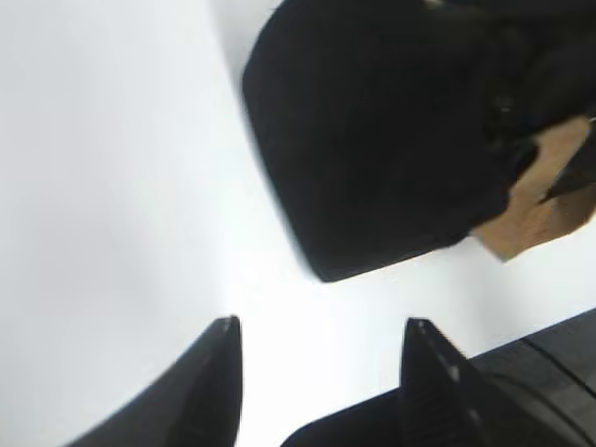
Looking at pixel (101, 352) and pixel (498, 33), the one further back is pixel (101, 352).
Of pixel (184, 145) and pixel (494, 341), nearest the camera position is pixel (184, 145).
From the look of it, pixel (282, 241) is three hundred fifty-four millimetres from the camera.
